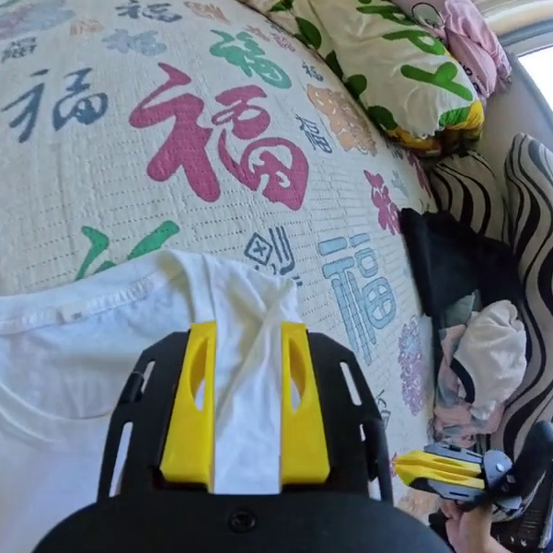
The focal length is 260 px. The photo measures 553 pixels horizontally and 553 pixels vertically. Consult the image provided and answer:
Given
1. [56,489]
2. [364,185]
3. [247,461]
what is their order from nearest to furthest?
1. [56,489]
2. [247,461]
3. [364,185]

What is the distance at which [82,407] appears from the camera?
121 mm

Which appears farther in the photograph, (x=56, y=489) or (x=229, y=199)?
(x=229, y=199)

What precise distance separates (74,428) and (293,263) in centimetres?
22.7

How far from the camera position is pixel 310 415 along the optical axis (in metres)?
0.071

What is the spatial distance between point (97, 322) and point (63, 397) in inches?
2.21

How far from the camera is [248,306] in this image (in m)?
0.211

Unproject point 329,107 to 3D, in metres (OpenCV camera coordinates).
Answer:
(0.100, -0.305, 0.414)

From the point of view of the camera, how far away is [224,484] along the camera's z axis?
157 millimetres

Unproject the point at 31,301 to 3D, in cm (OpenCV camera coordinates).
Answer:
(-15.8, 0.9, 12.0)

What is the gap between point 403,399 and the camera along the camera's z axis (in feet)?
1.070

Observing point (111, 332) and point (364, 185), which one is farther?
point (364, 185)

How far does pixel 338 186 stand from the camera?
0.341 meters

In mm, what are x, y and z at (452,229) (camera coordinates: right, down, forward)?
(385, -114, 500)

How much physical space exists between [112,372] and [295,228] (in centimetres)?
21.1

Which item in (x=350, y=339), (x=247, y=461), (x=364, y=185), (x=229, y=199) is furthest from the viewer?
(x=364, y=185)

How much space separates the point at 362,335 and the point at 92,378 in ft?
0.898

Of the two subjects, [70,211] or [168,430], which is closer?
[168,430]

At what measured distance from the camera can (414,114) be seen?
0.449 meters

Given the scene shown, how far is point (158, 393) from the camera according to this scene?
0.241 ft

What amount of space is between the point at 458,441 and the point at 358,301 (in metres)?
0.414

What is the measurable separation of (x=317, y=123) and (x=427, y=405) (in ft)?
1.623

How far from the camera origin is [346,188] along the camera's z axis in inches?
13.86
